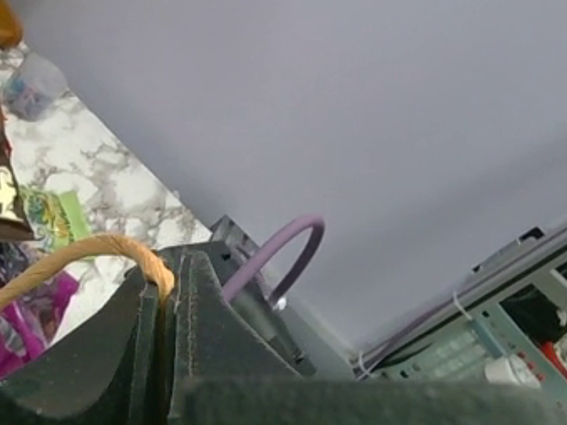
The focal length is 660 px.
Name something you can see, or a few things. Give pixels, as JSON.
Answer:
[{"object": "cord handle", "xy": [19, 286]}]

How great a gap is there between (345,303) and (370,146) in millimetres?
242

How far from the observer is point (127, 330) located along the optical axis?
9.4 cm

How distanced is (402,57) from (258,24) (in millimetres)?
179

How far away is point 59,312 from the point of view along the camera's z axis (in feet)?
1.795

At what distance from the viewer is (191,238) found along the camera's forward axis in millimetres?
861

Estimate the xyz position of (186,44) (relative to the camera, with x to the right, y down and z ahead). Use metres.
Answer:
(-0.126, -0.219, 0.837)

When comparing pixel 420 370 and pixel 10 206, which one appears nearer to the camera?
pixel 10 206

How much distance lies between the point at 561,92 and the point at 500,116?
6.8cm

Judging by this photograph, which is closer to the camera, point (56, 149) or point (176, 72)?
point (56, 149)

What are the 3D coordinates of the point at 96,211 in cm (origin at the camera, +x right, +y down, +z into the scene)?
(-21.8, -0.1, 74.4)

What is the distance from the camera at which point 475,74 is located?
0.792 m

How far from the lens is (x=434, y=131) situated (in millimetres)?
830

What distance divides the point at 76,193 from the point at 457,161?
1.528 feet

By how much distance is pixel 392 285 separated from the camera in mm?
936

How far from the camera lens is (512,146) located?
82.2cm

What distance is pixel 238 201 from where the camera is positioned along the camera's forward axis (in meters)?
0.926

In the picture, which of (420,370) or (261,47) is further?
(420,370)
